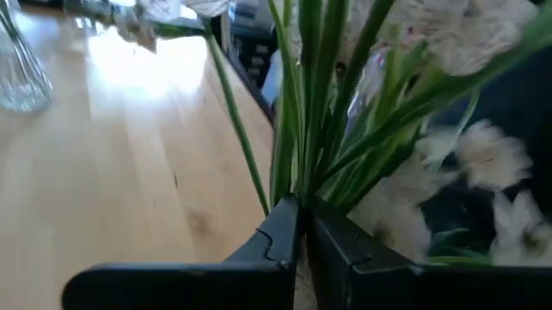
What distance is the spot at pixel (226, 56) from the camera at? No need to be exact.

Around 79 cm.

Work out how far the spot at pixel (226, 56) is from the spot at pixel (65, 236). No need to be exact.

Around 61 cm.

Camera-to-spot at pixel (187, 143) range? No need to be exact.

Depth: 49 cm.

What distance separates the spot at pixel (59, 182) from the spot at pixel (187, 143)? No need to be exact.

roughly 19 cm

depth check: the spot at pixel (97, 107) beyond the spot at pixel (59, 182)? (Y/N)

Y

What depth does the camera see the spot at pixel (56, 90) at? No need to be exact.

Roughly 46 cm from the viewpoint.

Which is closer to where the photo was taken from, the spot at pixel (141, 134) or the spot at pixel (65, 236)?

Looks like the spot at pixel (65, 236).

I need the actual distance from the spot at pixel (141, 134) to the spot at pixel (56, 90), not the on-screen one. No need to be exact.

About 16 cm, straight-line.

